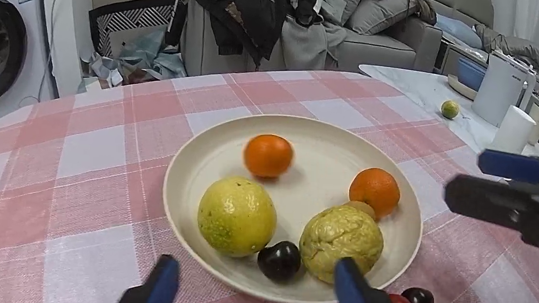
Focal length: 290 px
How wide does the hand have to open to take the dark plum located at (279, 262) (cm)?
I'd estimate 2.5 cm.
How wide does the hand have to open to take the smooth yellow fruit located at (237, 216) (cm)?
I'd estimate 4.5 cm.
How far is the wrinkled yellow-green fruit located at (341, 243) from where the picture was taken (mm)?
Roughly 149 mm.
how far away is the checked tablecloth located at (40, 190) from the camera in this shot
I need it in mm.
Its depth is about 213 mm.
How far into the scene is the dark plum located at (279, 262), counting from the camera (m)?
The dark plum located at (279, 262) sits about 0.165 m away.
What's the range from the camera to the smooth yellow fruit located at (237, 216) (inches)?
Its depth is about 6.3 in.
